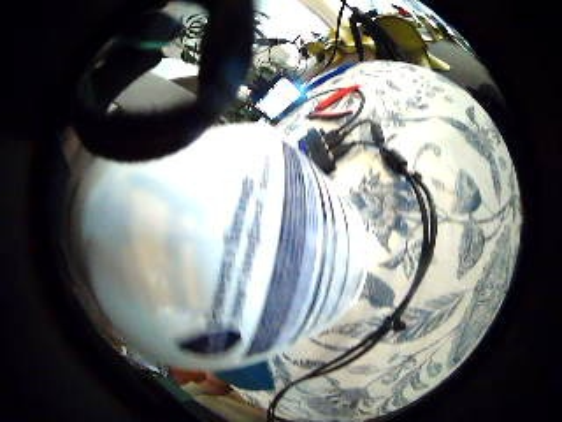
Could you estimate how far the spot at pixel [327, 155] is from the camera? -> 159 mm
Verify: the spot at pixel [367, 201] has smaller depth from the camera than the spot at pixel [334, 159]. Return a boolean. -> True
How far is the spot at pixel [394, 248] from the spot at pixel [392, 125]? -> 134 mm
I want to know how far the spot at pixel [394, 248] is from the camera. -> 83 mm
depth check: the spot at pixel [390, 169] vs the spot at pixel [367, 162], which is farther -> The spot at pixel [367, 162]
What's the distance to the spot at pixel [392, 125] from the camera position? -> 110 mm
